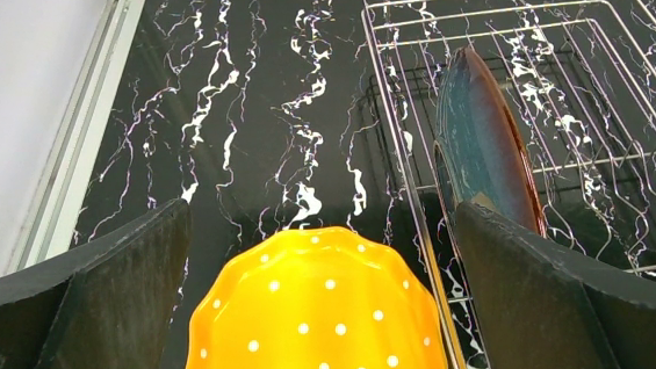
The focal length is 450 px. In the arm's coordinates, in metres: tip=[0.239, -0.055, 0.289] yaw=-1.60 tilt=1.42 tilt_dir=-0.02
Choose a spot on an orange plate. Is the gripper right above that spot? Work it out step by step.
Orange plate: at (314, 332)
Where the gripper would land: (338, 342)
Offset right in the image ≈ -0.019 m
Offset up in the image ≈ 0.007 m
Image right, in the arm's axes = (cos(yaw), sin(yaw)) = (cos(-1.60), sin(-1.60)) = (-0.029, -1.000)
Image up, in the arm's axes = (-sin(yaw), cos(yaw)) = (1.000, -0.029)
Move = offset right × image right + offset up × image up = -0.019 × (-0.029, -1.000) + 0.007 × (1.000, -0.029) = (0.008, 0.019) m
Goal = tip + move = (0.239, -0.055) + (0.008, 0.019) = (0.247, -0.036) m
Length of the move = √(0.008² + 0.019²) = 0.021 m
Lined up (within 0.02 m)? 0.021 ≥ 0.02, so no
